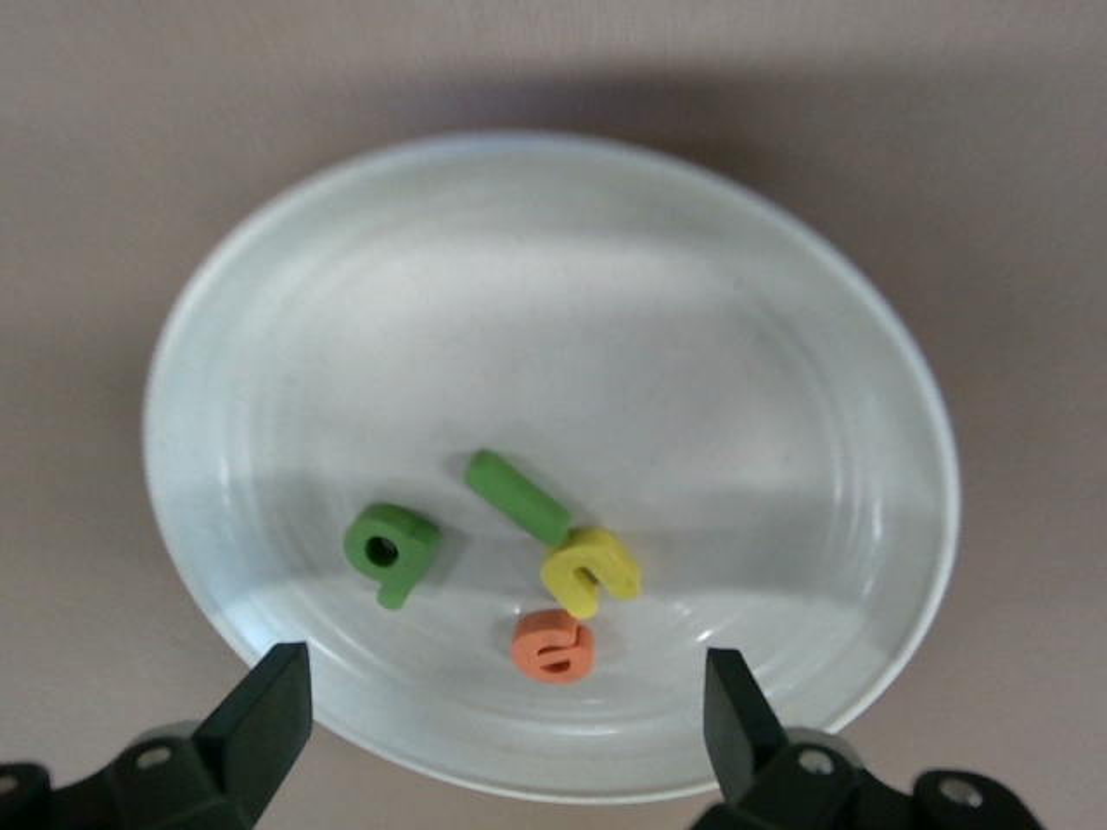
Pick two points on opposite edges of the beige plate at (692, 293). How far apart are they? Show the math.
True size ≈ 19.0 cm
Edge pixels: (146, 469), (959, 469)
Apparent size = 959 − 146 = 813 px
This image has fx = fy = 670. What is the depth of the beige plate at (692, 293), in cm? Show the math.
Distance from the camera = focal length × true size / apparent size = 670 × 19.0 / 813 = 15.7 cm
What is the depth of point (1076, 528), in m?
0.174
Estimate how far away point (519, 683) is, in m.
0.217
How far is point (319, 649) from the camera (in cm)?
20.8
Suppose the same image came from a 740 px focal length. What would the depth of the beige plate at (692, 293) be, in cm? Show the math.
Distance from the camera = focal length × true size / apparent size = 740 × 19.0 / 813 = 17.3 cm
